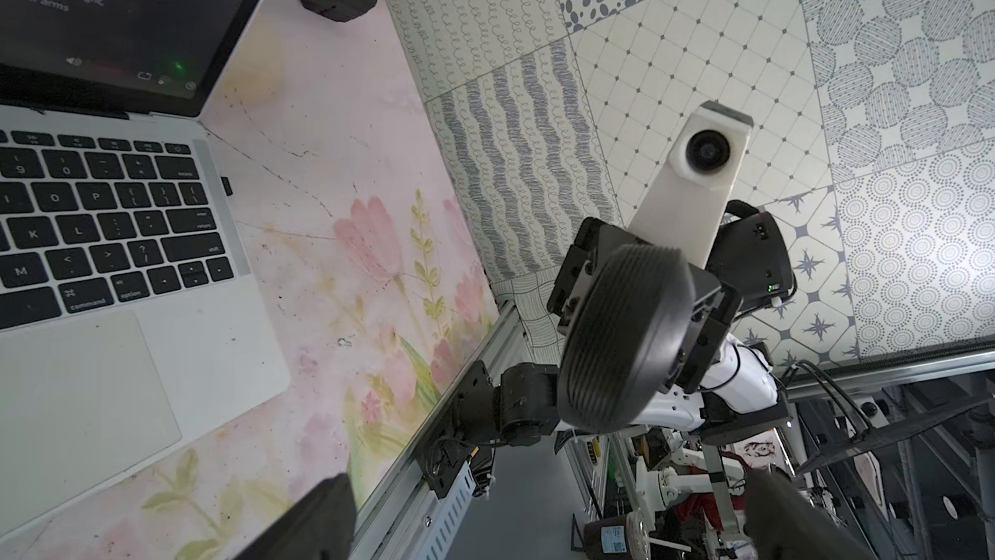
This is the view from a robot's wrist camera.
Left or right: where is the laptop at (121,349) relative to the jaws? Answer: Left.
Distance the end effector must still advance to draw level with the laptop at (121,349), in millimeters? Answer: Approximately 143 millimeters.
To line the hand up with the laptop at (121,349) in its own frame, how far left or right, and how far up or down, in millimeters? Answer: Left: 262 millimeters, down: 71 millimeters.
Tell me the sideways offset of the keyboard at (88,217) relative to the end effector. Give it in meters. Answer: Left: 0.283 meters.
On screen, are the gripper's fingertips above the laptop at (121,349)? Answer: No.
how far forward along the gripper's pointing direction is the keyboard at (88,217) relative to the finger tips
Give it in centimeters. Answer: Approximately 17.8 centimeters.
